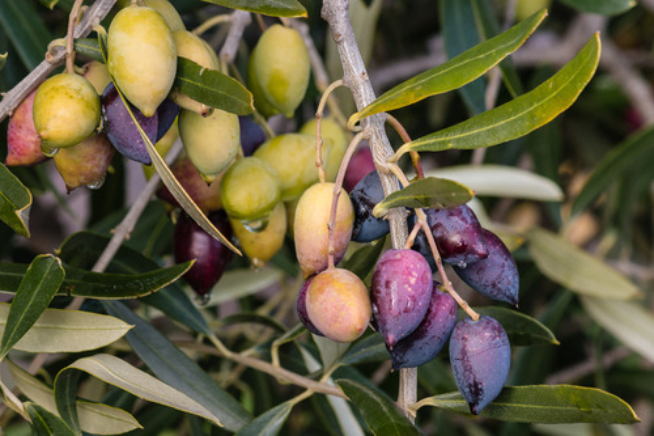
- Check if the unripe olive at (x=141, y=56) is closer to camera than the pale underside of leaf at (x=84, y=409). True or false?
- True.
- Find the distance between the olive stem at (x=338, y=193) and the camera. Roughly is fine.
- 26 centimetres, roughly.
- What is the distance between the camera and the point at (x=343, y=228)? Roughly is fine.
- Looks like 27 centimetres.
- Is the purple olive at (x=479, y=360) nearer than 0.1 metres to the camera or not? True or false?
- False.
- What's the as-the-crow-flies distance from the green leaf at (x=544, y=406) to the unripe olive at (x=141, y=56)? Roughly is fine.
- They're about 13 centimetres apart.
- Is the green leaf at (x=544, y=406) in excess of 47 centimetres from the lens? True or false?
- False.
